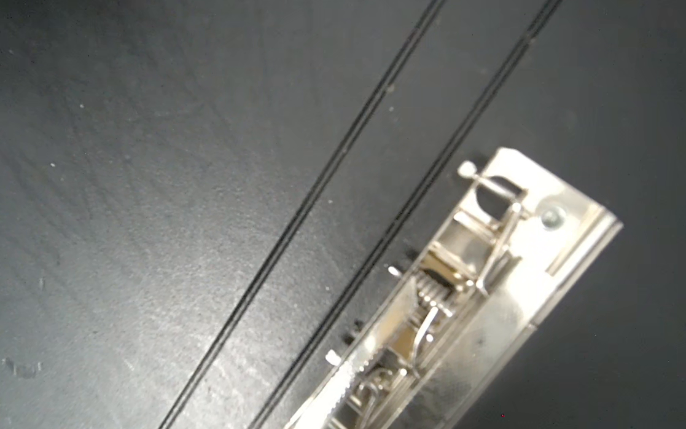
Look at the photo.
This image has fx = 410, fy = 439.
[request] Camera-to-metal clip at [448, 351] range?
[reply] Looks like 9.8 centimeters.
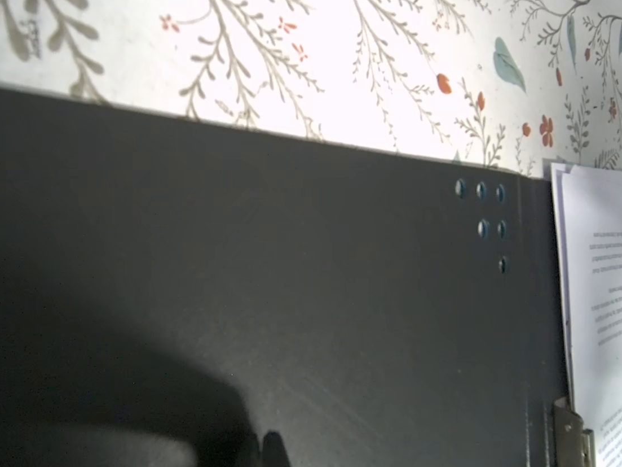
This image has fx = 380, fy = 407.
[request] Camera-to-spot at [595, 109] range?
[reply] Looks like 27.0 centimeters.
